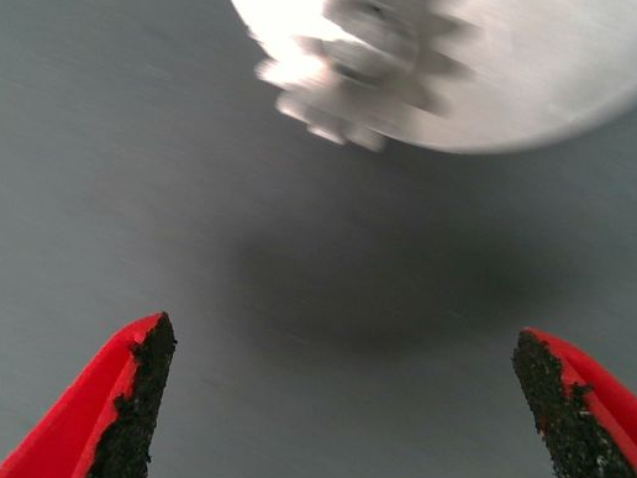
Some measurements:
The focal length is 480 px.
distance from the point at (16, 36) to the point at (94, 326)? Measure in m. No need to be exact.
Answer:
0.08
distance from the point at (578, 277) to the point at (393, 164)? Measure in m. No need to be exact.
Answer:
0.06
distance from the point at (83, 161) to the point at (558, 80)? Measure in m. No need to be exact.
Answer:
0.13
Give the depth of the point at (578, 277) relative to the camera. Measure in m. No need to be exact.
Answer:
0.14
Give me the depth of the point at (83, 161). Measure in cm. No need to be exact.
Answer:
13
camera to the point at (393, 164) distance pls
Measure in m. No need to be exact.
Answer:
0.13
